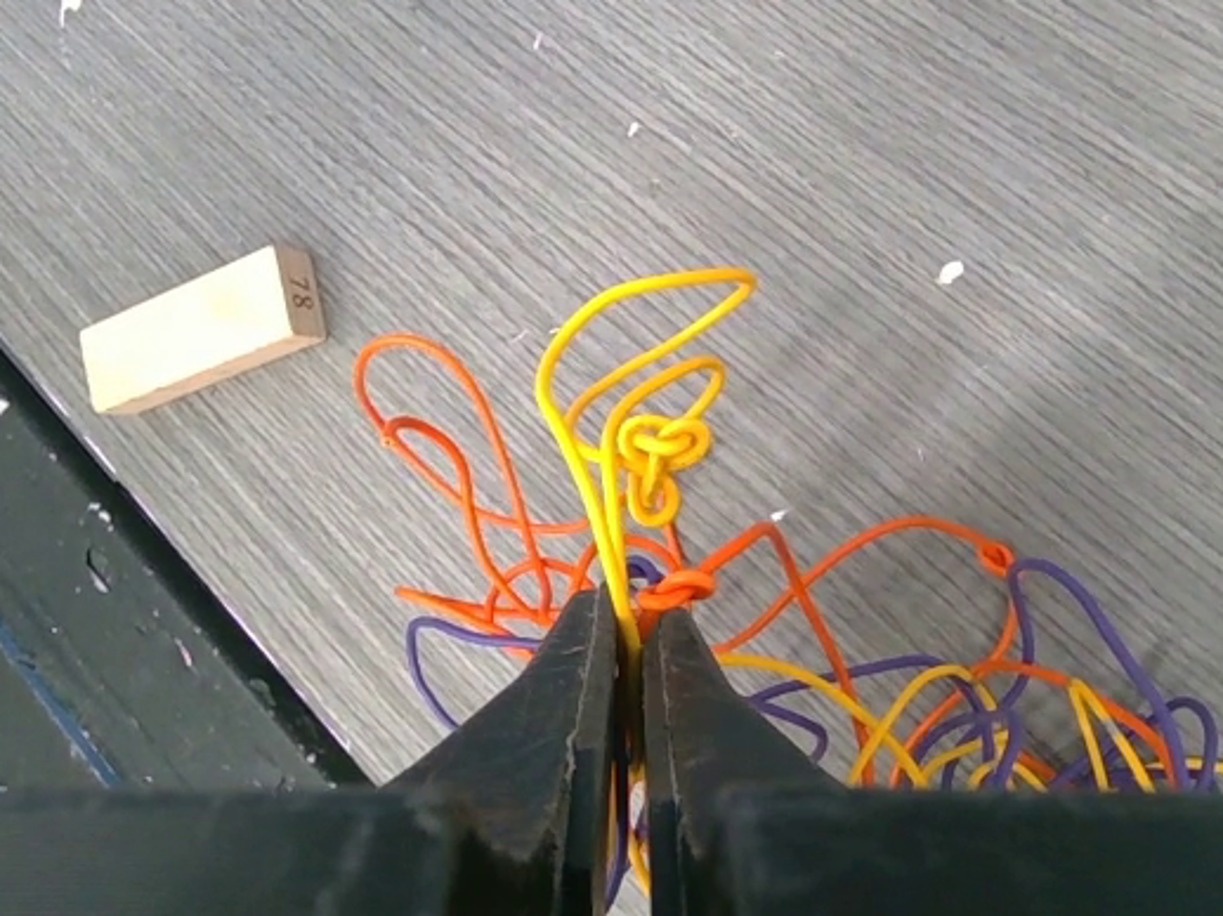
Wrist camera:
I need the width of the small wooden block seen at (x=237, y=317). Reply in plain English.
To grasp the small wooden block seen at (x=237, y=317), the gripper must open about 0.028 m.

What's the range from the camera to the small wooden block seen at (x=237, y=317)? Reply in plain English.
Judging by eye, the small wooden block seen at (x=237, y=317) is 0.265 m from the camera.

